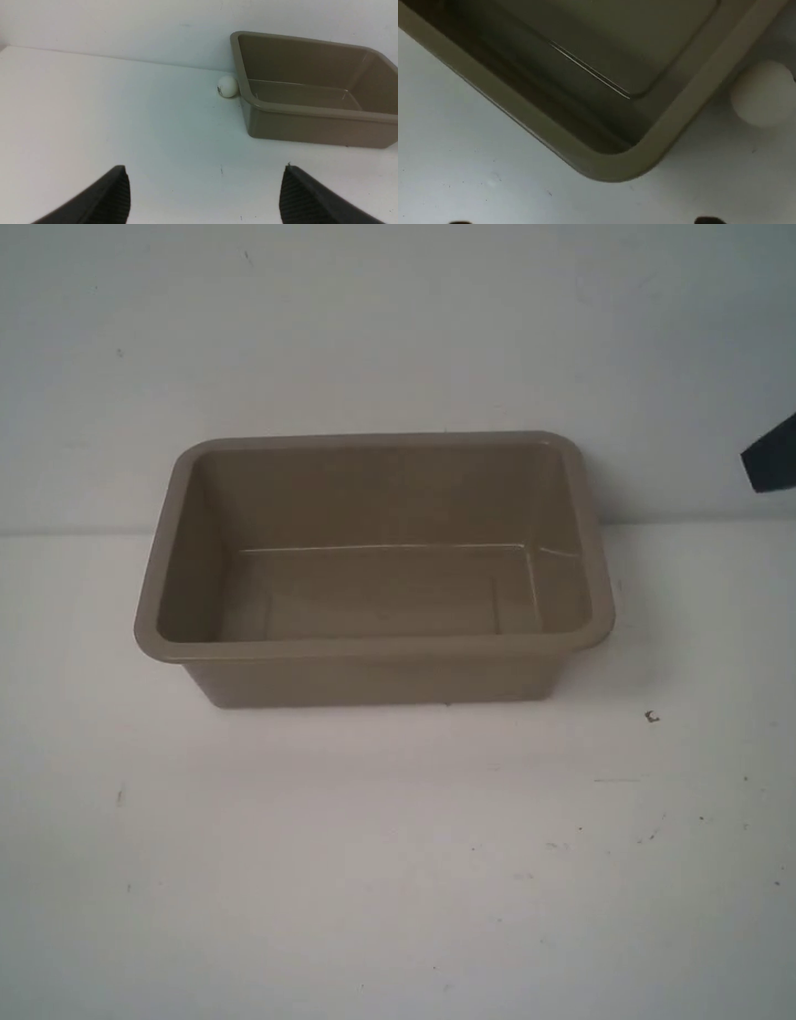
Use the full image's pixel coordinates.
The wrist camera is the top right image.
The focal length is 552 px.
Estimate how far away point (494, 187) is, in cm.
41.2
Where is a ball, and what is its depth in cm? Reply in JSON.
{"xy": [766, 93], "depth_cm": 33.8}
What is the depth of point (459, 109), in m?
0.447
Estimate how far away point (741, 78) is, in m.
0.347
